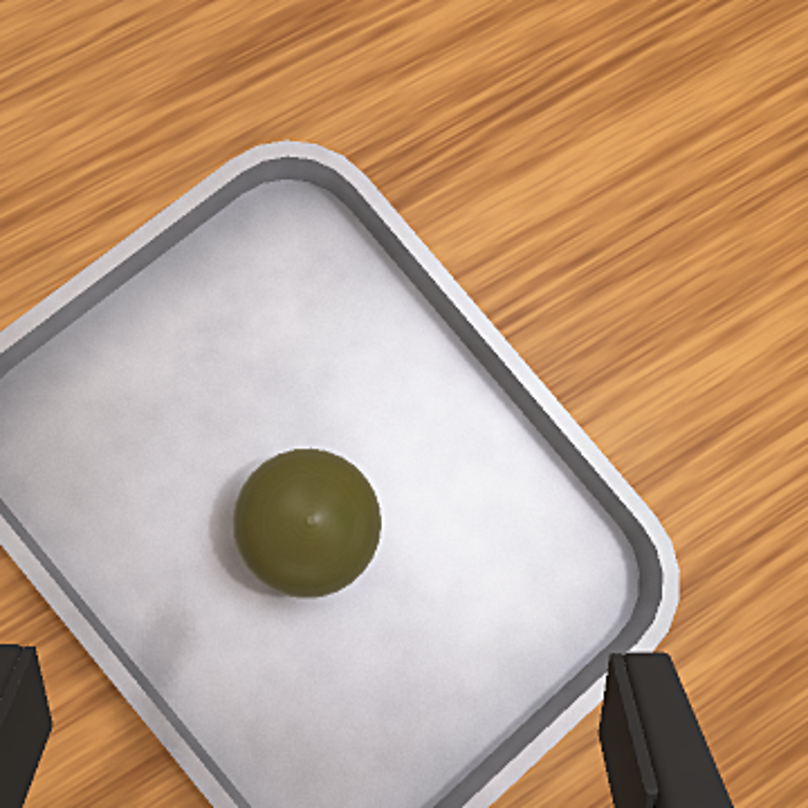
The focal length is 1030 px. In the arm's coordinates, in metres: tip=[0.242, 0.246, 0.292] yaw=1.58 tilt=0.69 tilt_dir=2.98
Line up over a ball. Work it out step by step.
Ball: pixel (306, 524)
Where the gripper would land if lowered straight down: (277, 606)
Error right in the image ≈ 0.008 m
Error up in the image ≈ 0.031 m
Image right, in the arm's axes = (cos(yaw), sin(yaw)) = (cos(1.58), sin(1.58)) = (-0.009, 1.000)
Image up, in the arm's axes = (-sin(yaw), cos(yaw)) = (-1.000, -0.009)
Move = error right × image right + error up × image up = 0.008 × (-0.009, 1.000) + 0.031 × (-1.000, -0.009) = (-0.031, 0.008) m
Target = tip + move = (0.242, 0.246) + (-0.031, 0.008) = (0.211, 0.254) m
Distance to move = √((-0.031)² + 0.008²) = 0.032 m
Lined up to begin with (within 0.02 m)? 0.032 ≥ 0.02, so no
